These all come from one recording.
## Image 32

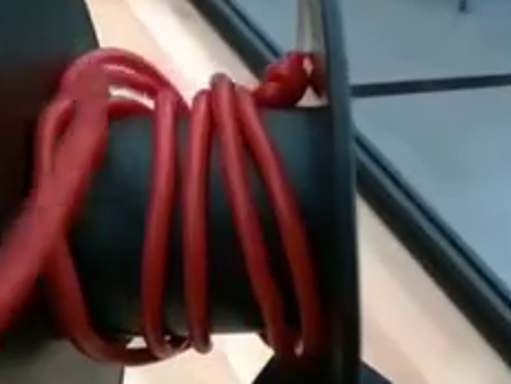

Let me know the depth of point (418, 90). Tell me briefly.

2.34 meters, roughly.

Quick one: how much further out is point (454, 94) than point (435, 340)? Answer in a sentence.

It's 2.00 meters deeper.

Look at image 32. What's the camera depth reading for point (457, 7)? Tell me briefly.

2.96 meters or so.

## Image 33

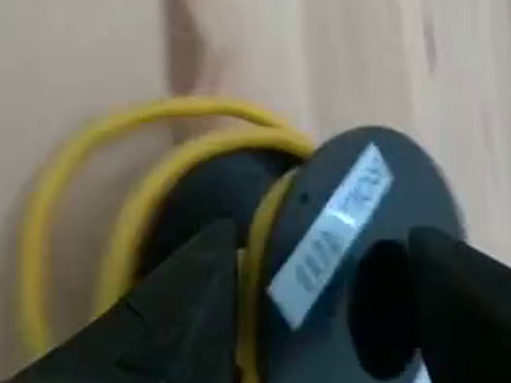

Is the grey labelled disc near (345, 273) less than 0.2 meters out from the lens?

Yes.

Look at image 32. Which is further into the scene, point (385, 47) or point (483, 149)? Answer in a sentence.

Point (385, 47) is further away.

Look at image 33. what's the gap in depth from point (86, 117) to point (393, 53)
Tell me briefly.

Something like 0.06 meters.

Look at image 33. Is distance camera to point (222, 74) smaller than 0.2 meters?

Yes.

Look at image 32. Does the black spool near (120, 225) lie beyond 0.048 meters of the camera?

Yes.

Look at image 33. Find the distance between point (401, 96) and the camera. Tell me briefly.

Roughly 0.19 meters from the viewpoint.

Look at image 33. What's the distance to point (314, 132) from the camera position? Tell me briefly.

About 0.17 meters.

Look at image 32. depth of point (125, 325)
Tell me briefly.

0.11 meters.

